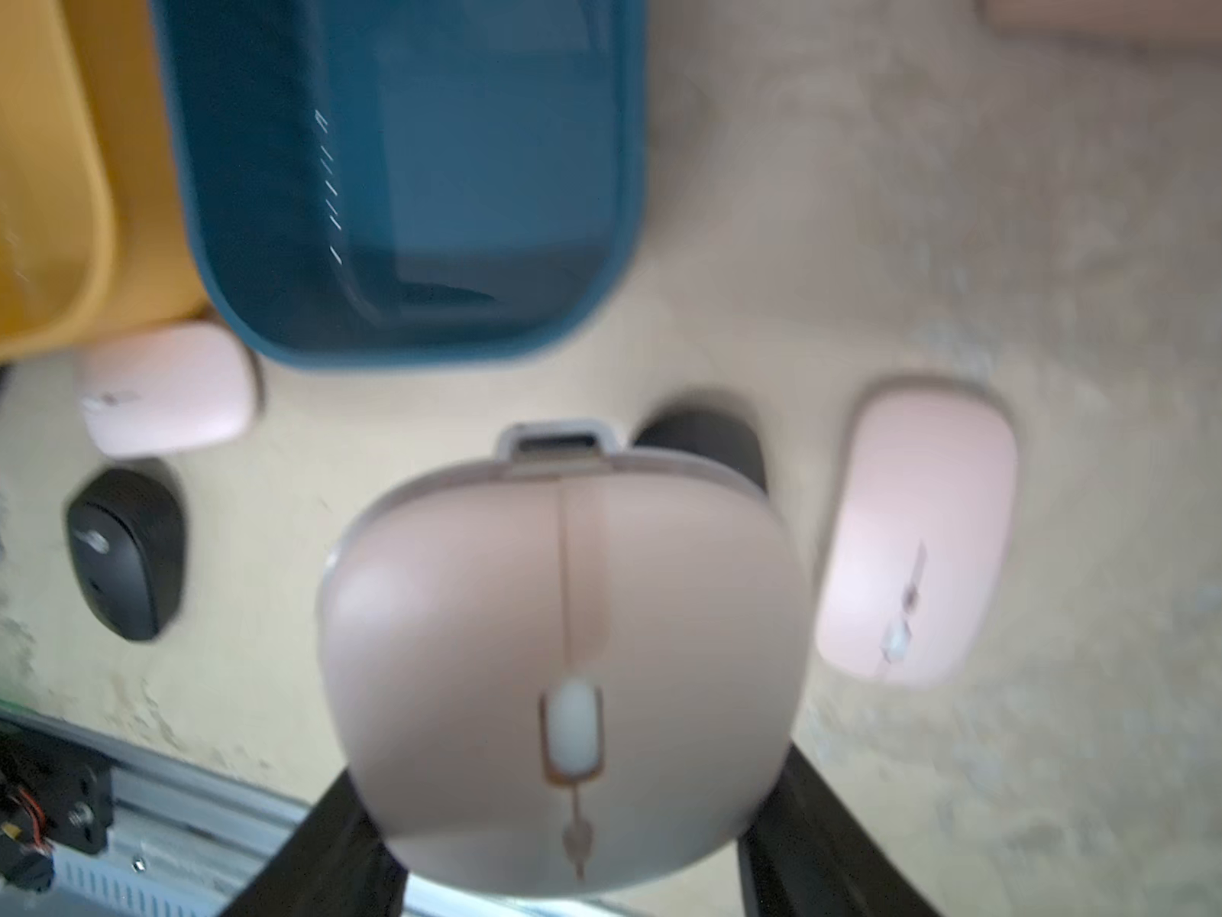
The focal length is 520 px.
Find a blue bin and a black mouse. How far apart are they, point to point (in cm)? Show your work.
Blue bin: at (410, 150), depth ≈ 22.7 cm
Black mouse: at (124, 517), depth ≈ 27.1 cm
Offset in the image plane ≈ 22.8 cm
Depth offset = 27.1 − 22.7 = 4.4 cm
Straight-line distance = √(offset in the image plane² + depth offset²) = √(22.8² + 4.4²) = 23.2 cm
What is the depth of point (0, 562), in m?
0.337
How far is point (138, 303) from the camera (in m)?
0.221
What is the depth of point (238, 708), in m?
0.312
